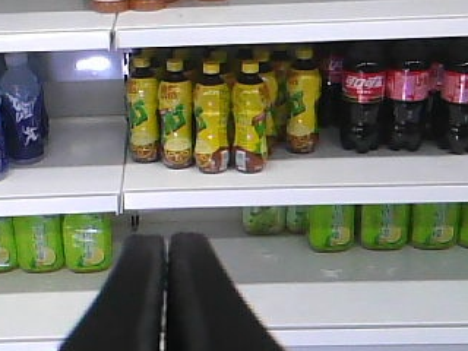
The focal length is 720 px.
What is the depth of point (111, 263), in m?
1.520
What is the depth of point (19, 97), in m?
1.363
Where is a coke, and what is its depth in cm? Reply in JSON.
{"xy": [364, 62], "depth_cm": 133.6}
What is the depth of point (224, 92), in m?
1.282
